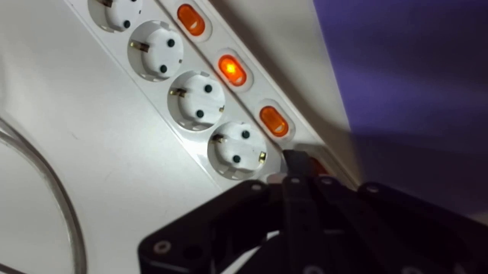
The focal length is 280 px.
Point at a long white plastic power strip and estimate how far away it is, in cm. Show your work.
Position in the image: (226, 137)
Endpoints: (170, 126), (254, 57)
Size in the image = sqrt((254 - 170)^2 + (126 - 57)^2) = 109 px
True size: about 7.2 cm
Depth = focal length * true size / size in the image = 280 * 7.2 / 109 = 18.5 cm
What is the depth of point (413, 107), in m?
0.196
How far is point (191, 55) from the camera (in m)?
0.178
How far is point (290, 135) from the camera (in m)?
0.177
